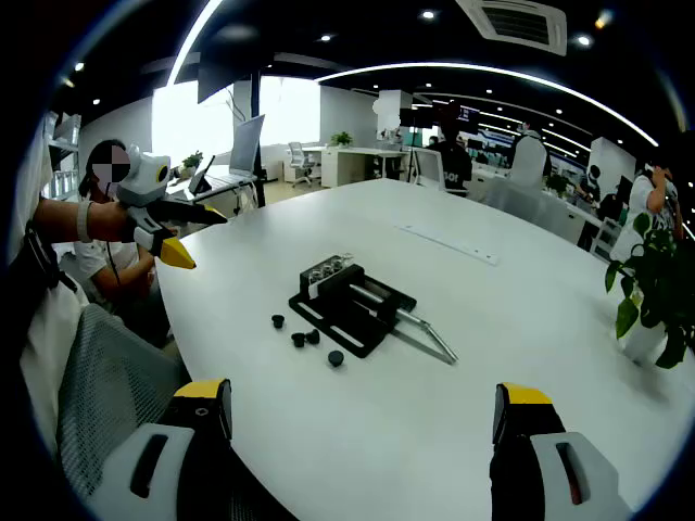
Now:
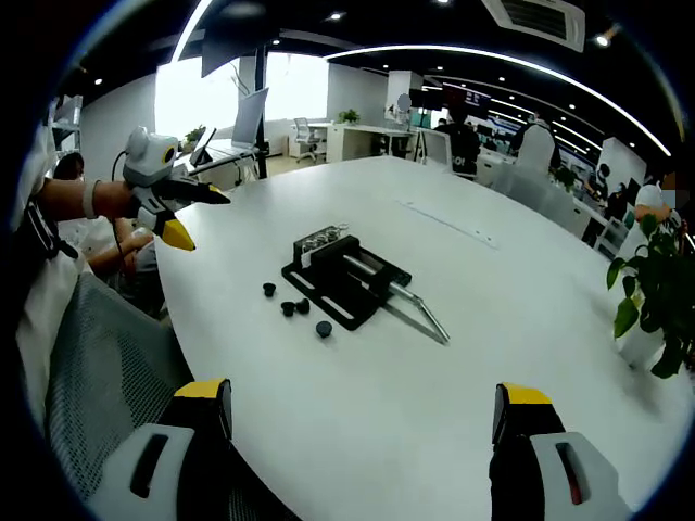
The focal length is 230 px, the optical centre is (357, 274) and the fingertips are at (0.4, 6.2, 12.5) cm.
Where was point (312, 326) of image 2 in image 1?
[324, 355]
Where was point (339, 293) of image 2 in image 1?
[347, 322]
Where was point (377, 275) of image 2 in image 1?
[384, 302]
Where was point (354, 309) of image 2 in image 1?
[364, 337]
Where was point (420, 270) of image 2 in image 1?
[424, 294]
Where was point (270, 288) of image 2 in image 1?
[279, 319]
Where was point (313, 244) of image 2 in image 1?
[319, 275]
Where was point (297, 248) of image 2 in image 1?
[303, 279]
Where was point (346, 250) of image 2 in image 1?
[352, 279]
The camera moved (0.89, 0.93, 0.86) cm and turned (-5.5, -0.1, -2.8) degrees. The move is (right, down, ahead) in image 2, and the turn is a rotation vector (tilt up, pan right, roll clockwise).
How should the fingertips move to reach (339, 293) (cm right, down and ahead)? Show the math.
Same point in image 1: (347, 322)
Lens distortion: small
Corrected for the turn = (347, 322) rotated by (5.5, 0.1, 2.8) degrees = (346, 299)
Parallax in x = 346 − 339 = 7 px, too small to triangulate
Estimated depth ≈ 29.4 cm
Right of the camera = (x − centre x) × depth ÷ focal length = (339 − 357) × 29.4 ÷ 230 = -2.3 cm
Down from the camera = (y − centre y) × depth ÷ focal length = (293 − 274) × 29.4 ÷ 230 = 2.4 cm
Offset = (right, down, depth) − fingertips = (-2.3, 2.4, 29.4) − (0.4, 6.2, 12.5) = (-2.7, -3.8, 16.9) cm
Between the fingers? no
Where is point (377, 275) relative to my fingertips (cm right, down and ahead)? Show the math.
Same point in image 1: (384, 302)
Lens distortion: small
Corrected for the turn = (384, 302) rotated by (5.5, 0.1, 2.8) degrees = (383, 281)
Parallax in x = 383 − 377 = 6 px, too small to triangulate
Estimated depth ≈ 28.2 cm
Right of the camera = (x − centre x) × depth ÷ focal length = (377 − 357) × 28.2 ÷ 230 = 2.5 cm
Down from the camera = (y − centre y) × depth ÷ focal length = (275 − 274) × 28.2 ÷ 230 = 0.1 cm
Offset = (right, down, depth) − fingertips = (2.5, 0.1, 28.2) − (0.4, 6.2, 12.5) = (2.1, -6.1, 15.7) cm
Between the fingers? no
